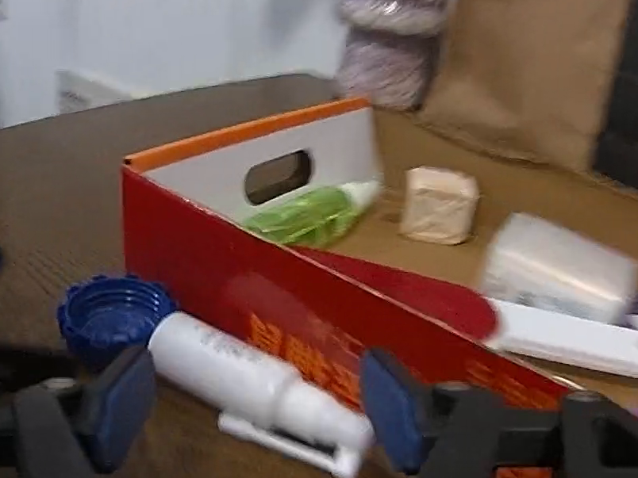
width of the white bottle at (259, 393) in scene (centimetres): 3.5
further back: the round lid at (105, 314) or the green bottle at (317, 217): green bottle
